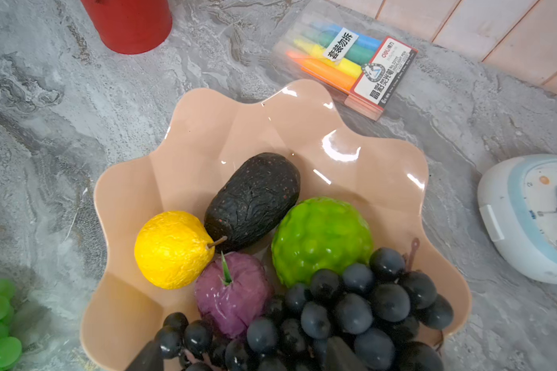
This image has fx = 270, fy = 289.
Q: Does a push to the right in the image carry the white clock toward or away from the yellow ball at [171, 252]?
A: Away from.
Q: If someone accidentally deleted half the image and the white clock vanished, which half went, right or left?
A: Right.
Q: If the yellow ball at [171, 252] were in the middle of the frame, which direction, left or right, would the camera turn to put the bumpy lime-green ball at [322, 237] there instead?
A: Right.
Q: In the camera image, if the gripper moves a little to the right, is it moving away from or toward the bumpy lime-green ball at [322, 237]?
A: Toward.
